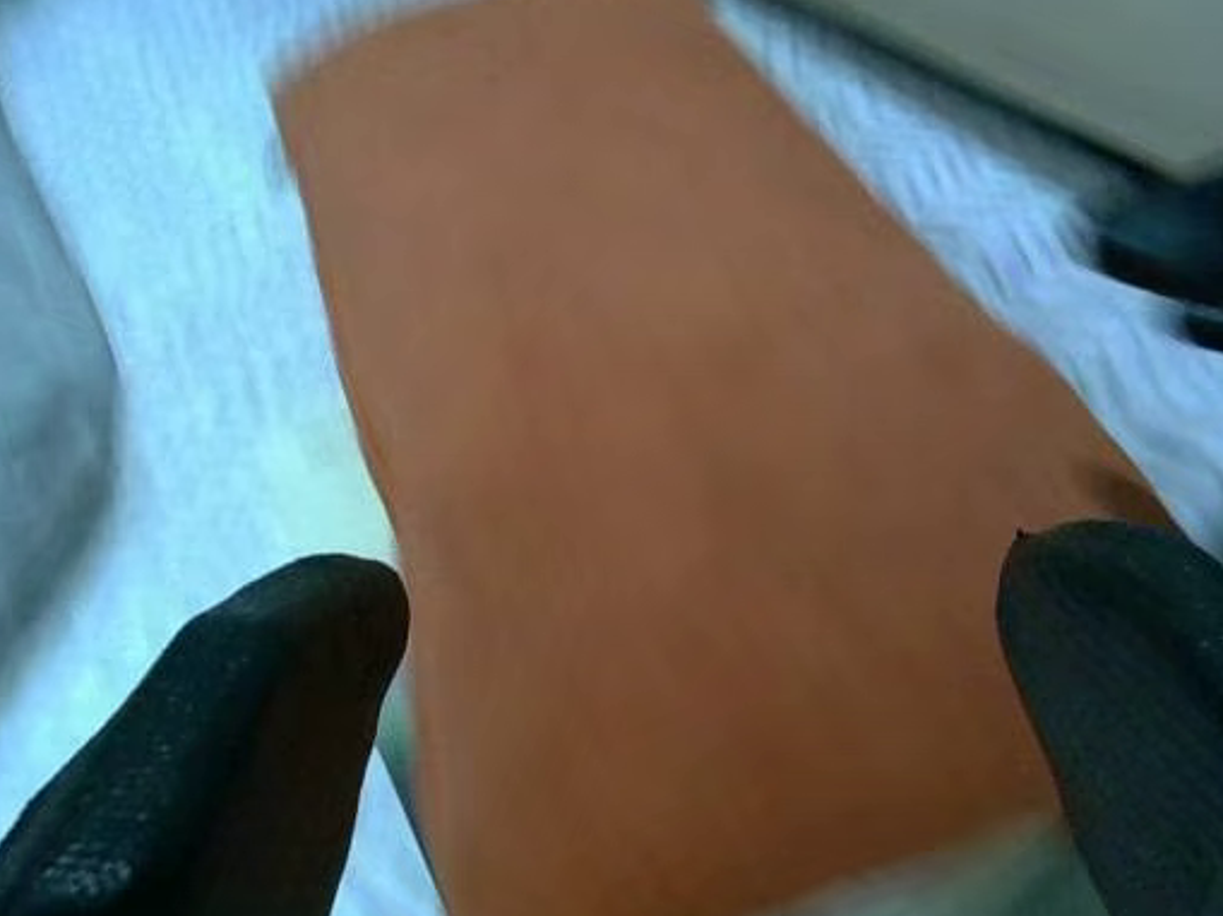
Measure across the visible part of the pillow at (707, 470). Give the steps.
True span ≈ 20.9 cm
Edges: (399, 539), (1068, 391)
Apparent span = √((1068 − 399)² + (539 − 391)²) = 685 px
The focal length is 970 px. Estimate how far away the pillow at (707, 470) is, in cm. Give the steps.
Depth = focal length × true span ÷ apparent span = 970 × 20.9 ÷ 685 = 29.6 cm
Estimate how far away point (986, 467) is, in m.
0.284
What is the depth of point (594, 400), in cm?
31.5
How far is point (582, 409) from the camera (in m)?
0.313
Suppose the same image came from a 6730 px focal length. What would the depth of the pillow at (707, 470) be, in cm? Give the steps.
Depth = focal length × true span ÷ apparent span = 6730 × 20.9 ÷ 685 = 205.3 cm
